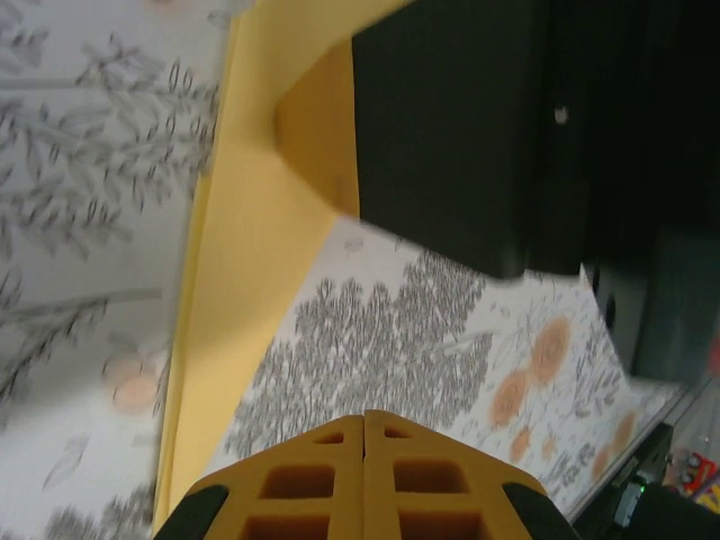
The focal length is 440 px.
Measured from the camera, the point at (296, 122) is 10.3 centimeters away.
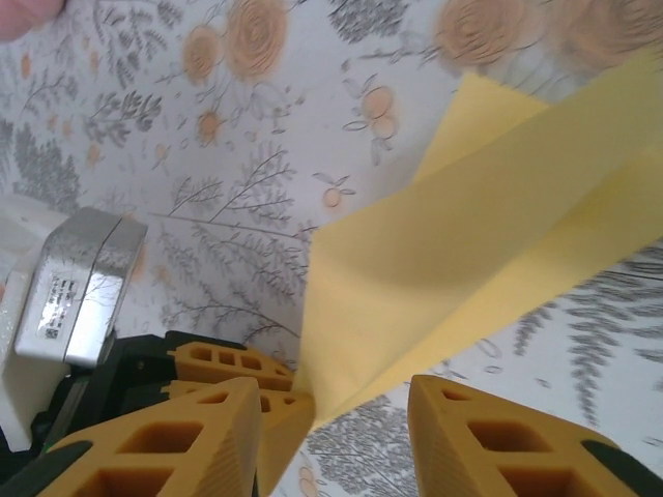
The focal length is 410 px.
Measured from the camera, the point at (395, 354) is 15.5 centimeters away.
